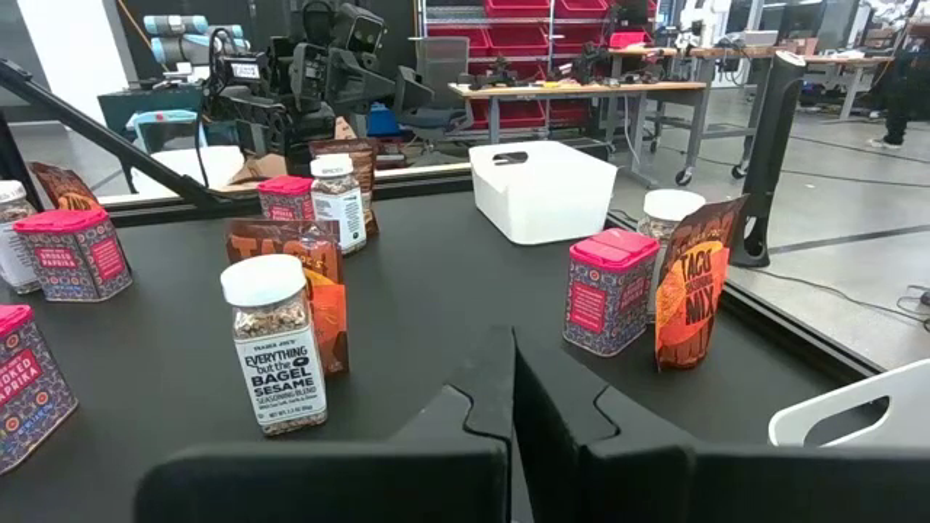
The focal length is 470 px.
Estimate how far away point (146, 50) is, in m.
3.255
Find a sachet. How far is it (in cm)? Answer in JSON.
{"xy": [699, 284], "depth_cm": 33.5}
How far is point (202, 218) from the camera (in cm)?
67.5
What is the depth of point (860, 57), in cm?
415.2
